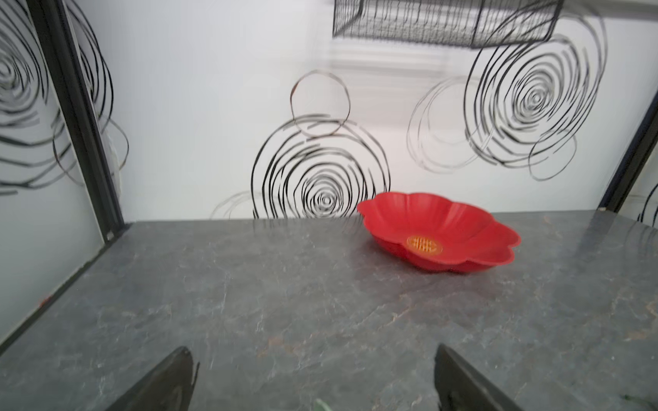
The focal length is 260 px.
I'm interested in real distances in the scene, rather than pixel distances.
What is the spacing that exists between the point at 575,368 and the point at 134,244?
60.0 cm

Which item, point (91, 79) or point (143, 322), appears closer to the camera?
point (143, 322)

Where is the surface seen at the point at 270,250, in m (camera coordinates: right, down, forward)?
(-0.100, 0.072, 0.427)

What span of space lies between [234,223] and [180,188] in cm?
14.2

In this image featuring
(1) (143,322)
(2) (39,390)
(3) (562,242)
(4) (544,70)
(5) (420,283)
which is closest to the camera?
(2) (39,390)

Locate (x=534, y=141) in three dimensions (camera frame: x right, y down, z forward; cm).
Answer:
(48.2, -14.0, 64.5)

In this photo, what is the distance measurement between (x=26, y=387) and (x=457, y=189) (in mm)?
749

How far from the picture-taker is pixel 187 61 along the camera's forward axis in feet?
1.482

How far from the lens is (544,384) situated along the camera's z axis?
263 millimetres

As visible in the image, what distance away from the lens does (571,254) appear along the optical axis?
49.2 cm

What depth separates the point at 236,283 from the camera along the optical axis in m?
0.351

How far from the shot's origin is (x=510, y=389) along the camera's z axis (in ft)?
0.836

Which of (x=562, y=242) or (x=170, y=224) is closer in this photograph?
(x=170, y=224)

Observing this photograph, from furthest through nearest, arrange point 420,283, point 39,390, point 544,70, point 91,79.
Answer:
point 544,70 → point 91,79 → point 420,283 → point 39,390

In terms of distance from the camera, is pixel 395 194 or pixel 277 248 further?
pixel 395 194

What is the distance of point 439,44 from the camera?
20.66 inches

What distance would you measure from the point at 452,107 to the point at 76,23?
70.6cm

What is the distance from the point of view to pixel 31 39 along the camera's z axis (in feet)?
1.142

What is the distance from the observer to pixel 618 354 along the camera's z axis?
303 mm

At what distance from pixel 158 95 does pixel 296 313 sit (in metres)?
0.443

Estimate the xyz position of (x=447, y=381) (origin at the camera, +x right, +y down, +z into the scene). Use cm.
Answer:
(3.8, 5.4, 8.7)

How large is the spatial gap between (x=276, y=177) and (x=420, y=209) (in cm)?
31.0

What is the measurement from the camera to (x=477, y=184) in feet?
2.149
